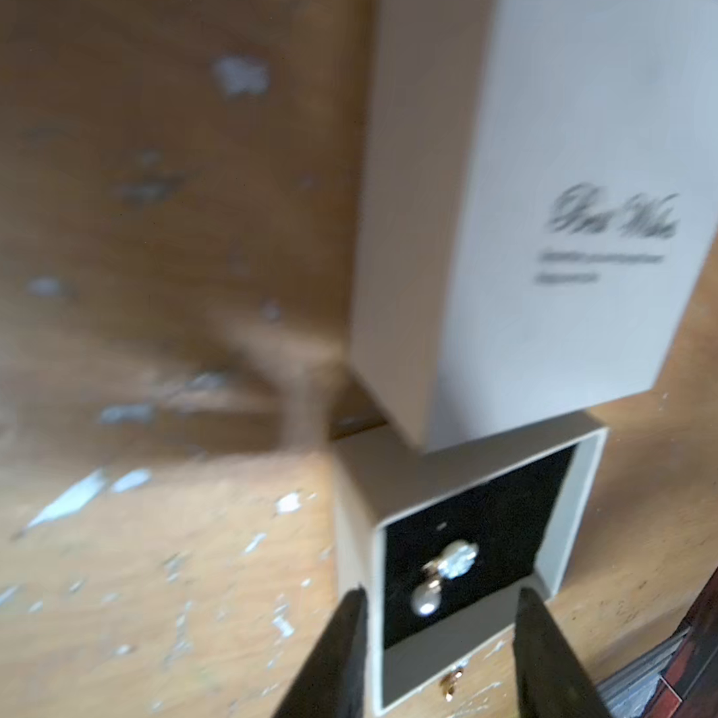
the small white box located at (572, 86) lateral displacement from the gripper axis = Right by 2.2 centimeters
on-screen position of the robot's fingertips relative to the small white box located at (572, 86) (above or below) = Below
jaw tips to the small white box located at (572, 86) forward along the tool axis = 1.4 centimeters
